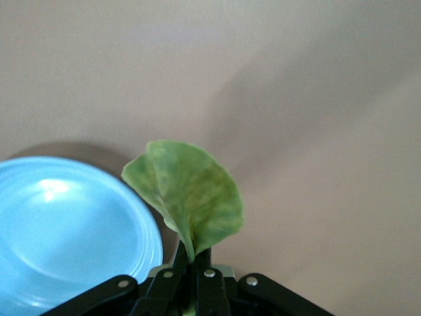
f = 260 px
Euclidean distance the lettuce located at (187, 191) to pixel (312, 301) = 28 centimeters
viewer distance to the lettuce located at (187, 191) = 15 centimeters
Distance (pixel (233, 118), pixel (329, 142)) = 10 centimeters
